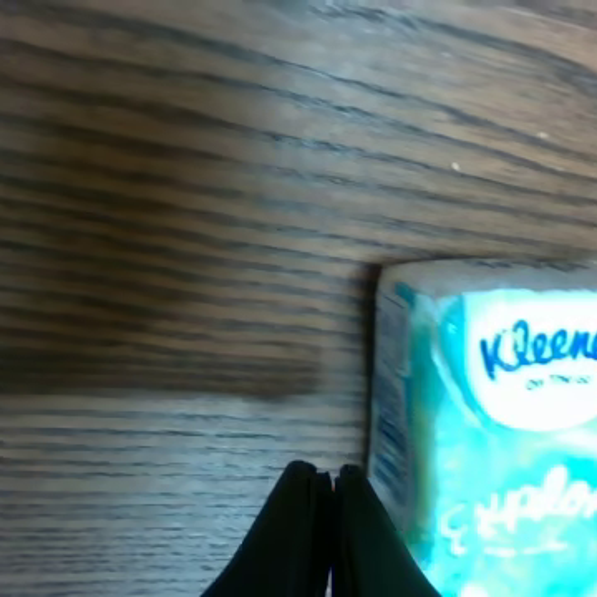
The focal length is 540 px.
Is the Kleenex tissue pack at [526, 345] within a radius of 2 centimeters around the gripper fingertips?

No

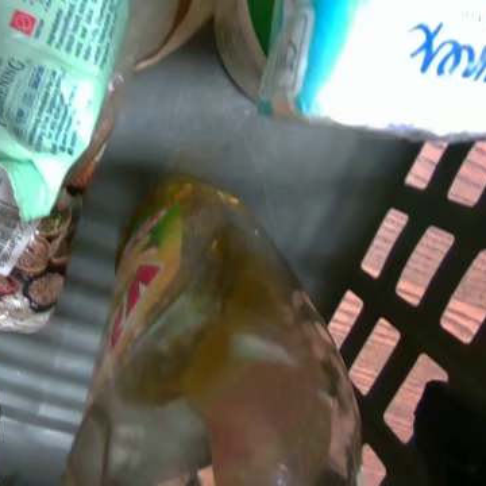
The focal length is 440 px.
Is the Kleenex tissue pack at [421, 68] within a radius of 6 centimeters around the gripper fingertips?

No

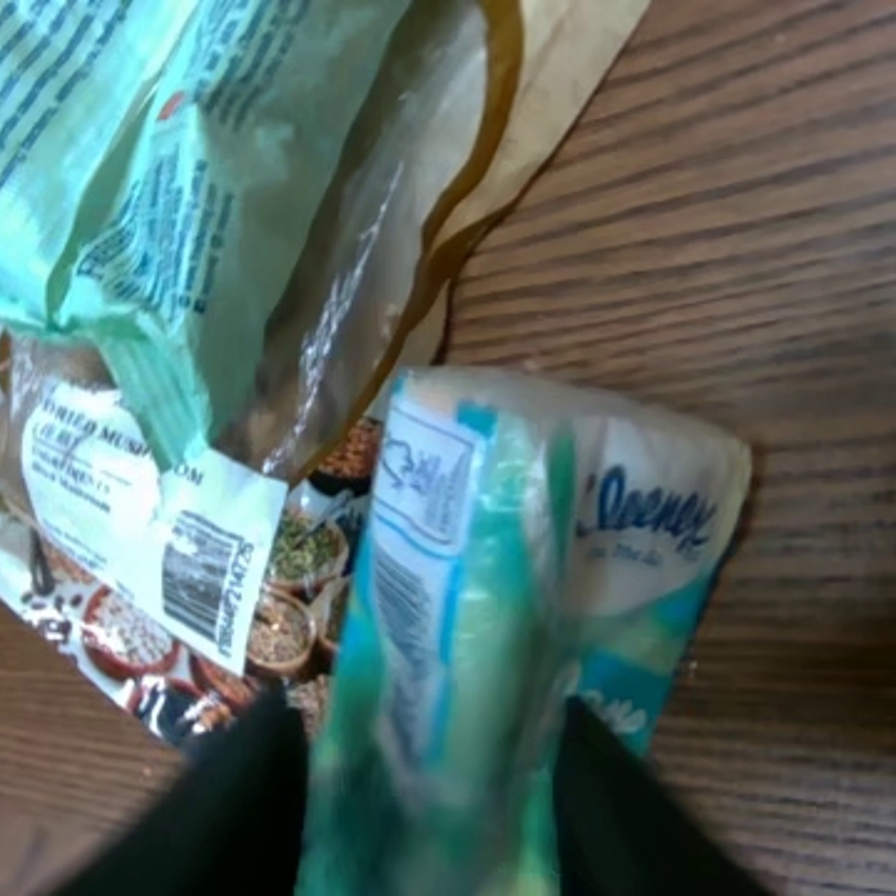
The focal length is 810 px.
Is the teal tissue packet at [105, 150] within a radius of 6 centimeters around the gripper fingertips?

No

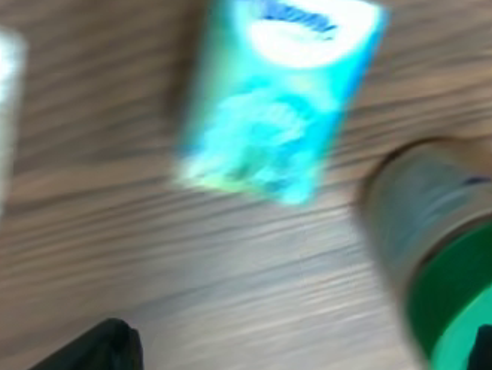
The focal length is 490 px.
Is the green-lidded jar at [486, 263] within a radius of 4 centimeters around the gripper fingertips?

No

